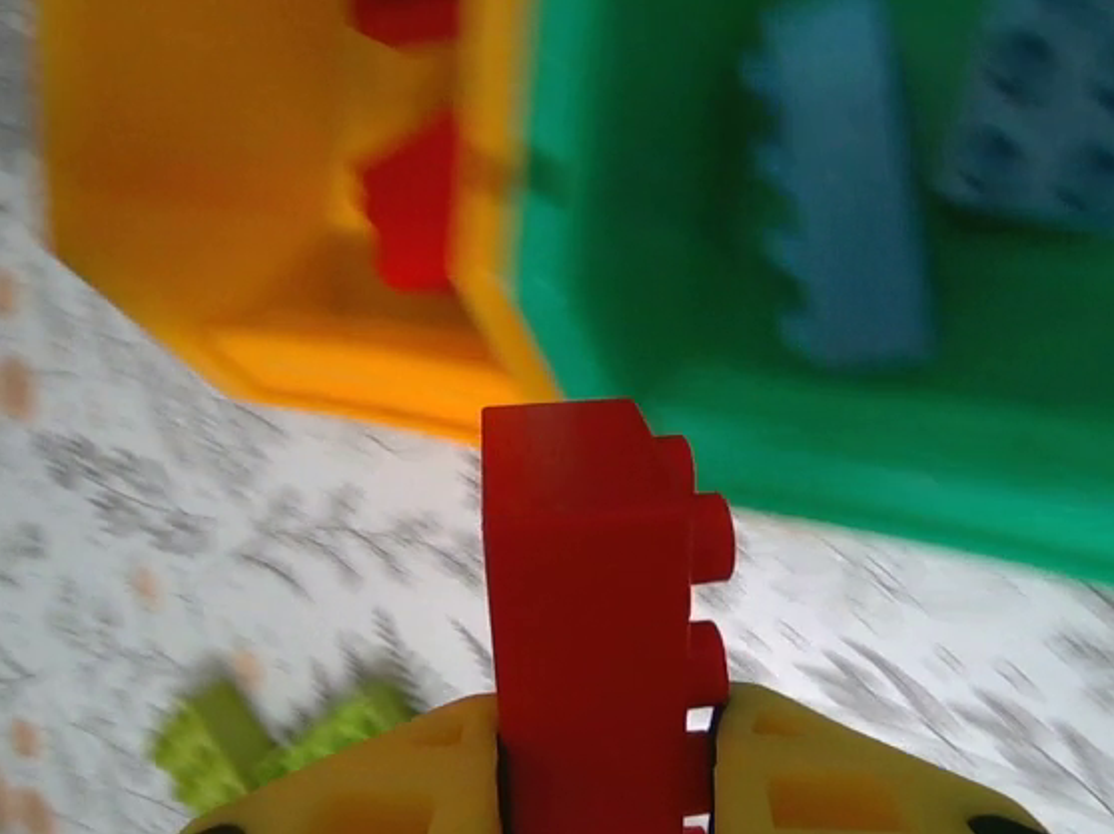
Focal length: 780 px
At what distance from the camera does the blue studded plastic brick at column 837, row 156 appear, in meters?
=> 0.135 meters
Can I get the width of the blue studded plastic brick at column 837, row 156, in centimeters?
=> 2.2 centimeters
